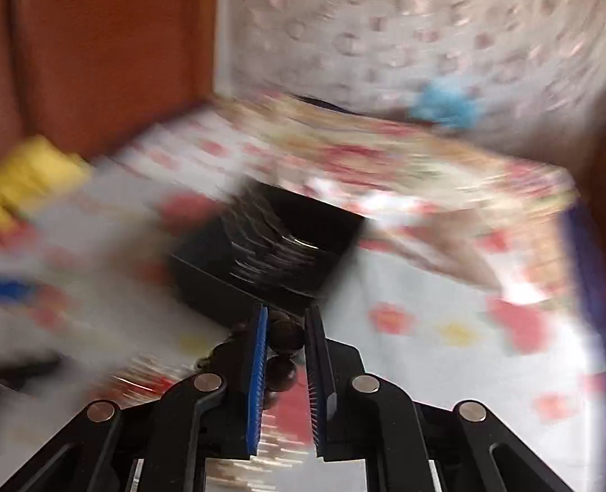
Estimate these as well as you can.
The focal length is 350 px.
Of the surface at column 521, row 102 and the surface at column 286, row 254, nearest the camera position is the surface at column 286, row 254.
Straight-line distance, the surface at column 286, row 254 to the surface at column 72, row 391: 8.4 inches.
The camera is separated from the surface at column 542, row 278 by 29.4 inches.
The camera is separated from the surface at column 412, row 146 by 48.0 inches.
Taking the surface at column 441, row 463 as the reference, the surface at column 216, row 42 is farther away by 78.4 inches.
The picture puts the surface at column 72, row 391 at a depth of 8.0 inches.
